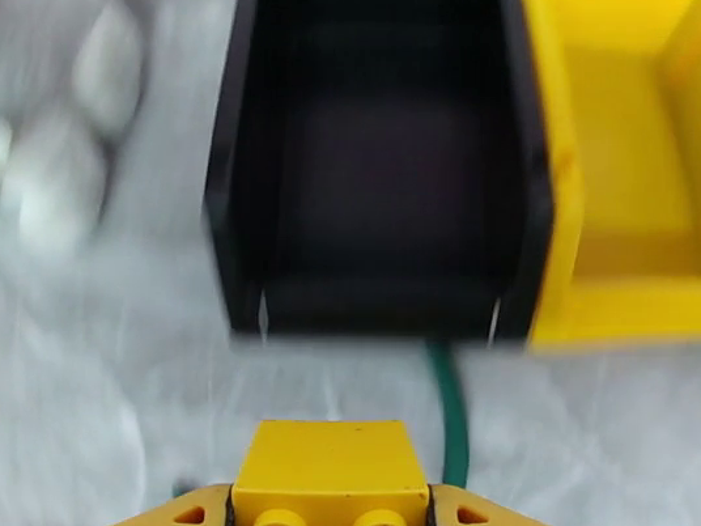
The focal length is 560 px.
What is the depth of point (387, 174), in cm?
26.4
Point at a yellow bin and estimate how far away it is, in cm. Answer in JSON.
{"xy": [674, 189], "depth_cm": 24.7}
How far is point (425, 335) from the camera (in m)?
0.212
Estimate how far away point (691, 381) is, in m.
0.221
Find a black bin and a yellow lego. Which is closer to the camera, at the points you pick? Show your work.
Black bin: at (379, 196), depth ≈ 26.1 cm
Yellow lego: at (328, 497), depth ≈ 7.3 cm
Comparison: 7.3 < 26.1
Answer: yellow lego
